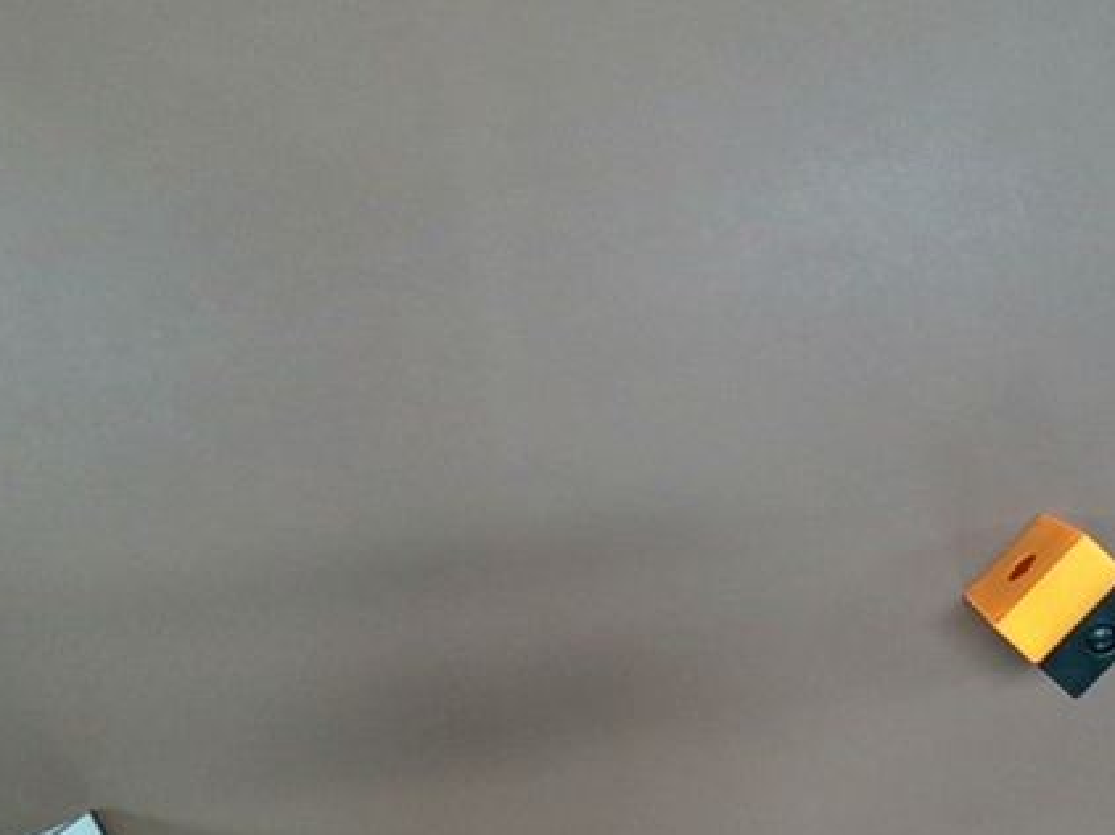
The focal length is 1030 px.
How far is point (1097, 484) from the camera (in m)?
0.620
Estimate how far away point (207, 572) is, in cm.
63.8
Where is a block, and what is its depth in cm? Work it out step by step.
Pixel: (1058, 598)
Opposite edges: (1016, 649), (1109, 555)
Size in pixels = √((1109 - 1016)² + (649 - 555)²) = 132 px
Real size ≈ 7.1 cm
Distance = focal length · real size / size in pixels = 1030 · 7.1 / 132 = 55.4 cm
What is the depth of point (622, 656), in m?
0.643
